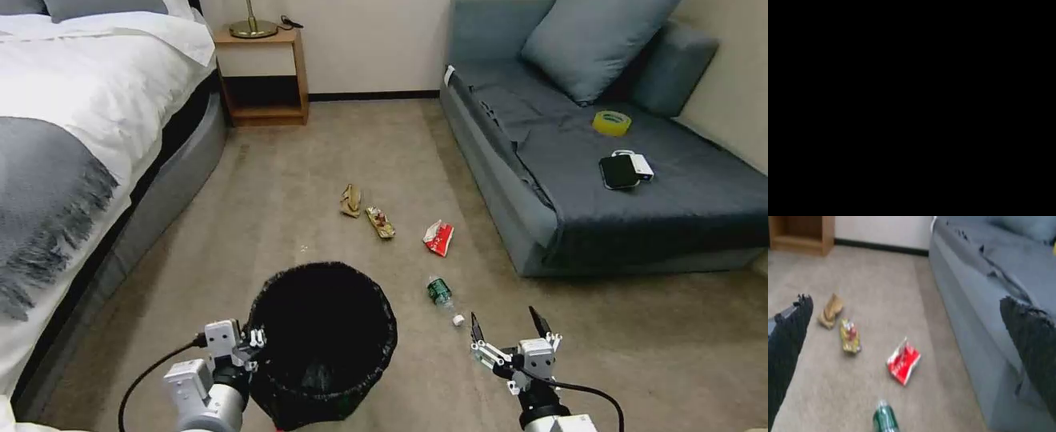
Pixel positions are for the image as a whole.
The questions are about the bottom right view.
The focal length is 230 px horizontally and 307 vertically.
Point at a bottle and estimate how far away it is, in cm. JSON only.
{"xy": [886, 427], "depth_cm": 54.8}
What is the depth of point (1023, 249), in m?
0.929
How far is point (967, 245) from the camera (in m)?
0.946
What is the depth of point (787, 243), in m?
1.694
